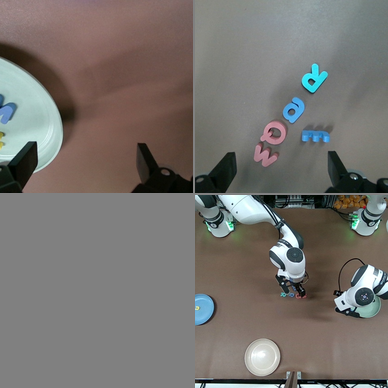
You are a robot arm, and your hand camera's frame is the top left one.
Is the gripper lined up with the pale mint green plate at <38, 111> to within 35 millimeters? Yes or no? no
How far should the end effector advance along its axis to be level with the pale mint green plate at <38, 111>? The forward distance from the fingertips along the tool axis to the pale mint green plate at <38, 111> is 7.5 centimeters.
